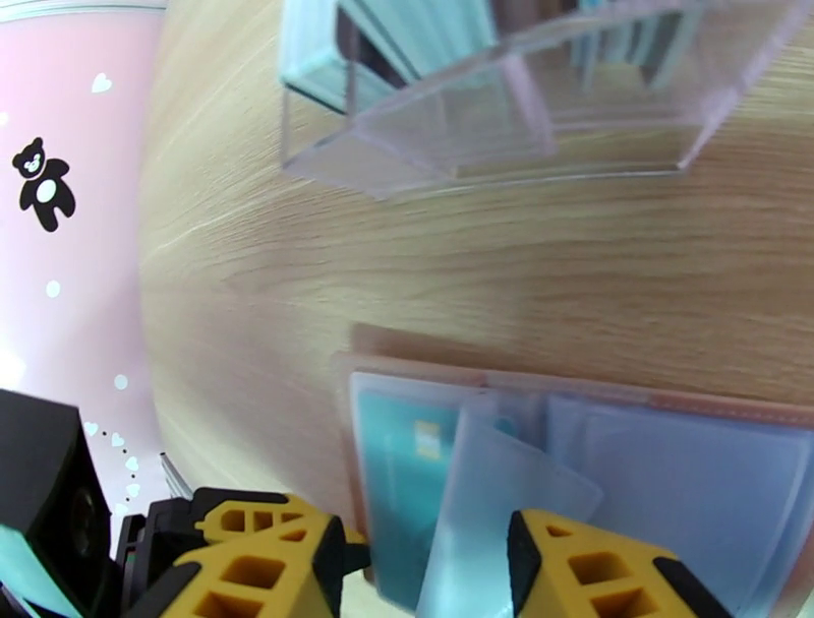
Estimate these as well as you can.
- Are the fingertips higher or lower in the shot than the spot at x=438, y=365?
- lower
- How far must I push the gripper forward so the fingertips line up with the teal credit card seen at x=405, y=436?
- 3.6 cm
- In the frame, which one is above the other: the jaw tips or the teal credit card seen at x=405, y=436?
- the teal credit card seen at x=405, y=436
